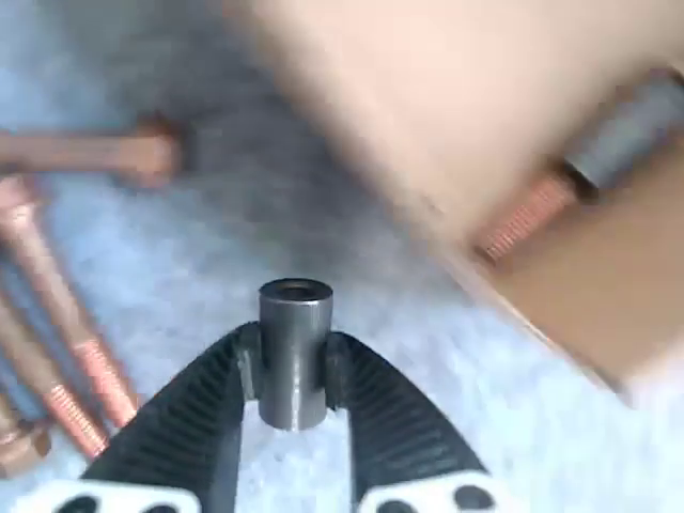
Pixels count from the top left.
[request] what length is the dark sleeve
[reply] 3.7 centimeters.
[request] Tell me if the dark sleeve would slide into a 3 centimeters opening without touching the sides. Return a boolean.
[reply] True
